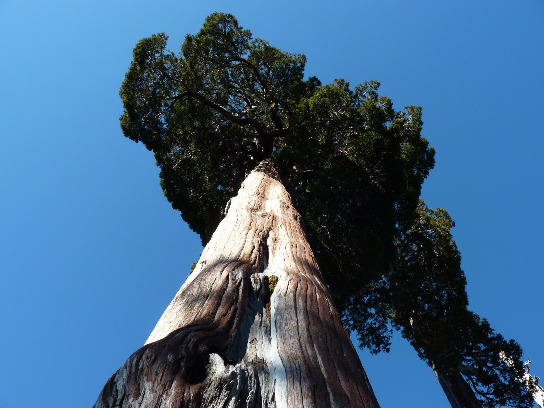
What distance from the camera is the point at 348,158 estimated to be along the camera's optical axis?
9258 millimetres

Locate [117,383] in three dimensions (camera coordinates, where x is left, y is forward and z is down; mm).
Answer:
(761, 1839, 885)

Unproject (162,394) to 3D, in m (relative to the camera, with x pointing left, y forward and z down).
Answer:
(0.51, 1.74, 0.88)

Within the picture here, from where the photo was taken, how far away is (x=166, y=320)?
8.46ft

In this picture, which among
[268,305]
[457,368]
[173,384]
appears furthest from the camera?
[457,368]

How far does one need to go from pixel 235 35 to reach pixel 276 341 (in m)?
10.5

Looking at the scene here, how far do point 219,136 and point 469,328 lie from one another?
8.65 m

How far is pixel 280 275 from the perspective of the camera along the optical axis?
331 centimetres

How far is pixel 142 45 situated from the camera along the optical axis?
9.89 meters

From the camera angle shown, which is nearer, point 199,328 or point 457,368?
point 199,328

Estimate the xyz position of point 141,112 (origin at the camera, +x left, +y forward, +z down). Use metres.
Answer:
(3.60, 10.31, -2.53)

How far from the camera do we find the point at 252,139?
37.2ft

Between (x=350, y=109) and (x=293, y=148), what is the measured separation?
5.40ft

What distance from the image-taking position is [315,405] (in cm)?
186

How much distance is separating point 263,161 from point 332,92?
7.68 ft

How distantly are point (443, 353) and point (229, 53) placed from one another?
10.2 m

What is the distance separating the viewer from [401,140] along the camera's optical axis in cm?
992

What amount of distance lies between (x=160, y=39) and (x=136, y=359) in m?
9.80

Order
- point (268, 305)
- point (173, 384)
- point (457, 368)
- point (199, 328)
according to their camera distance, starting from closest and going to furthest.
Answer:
point (173, 384) < point (199, 328) < point (268, 305) < point (457, 368)

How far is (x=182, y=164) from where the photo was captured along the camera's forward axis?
34.6ft

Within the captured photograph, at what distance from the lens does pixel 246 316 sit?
2775 millimetres

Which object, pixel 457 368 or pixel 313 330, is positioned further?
pixel 457 368

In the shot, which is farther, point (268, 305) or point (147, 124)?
point (147, 124)
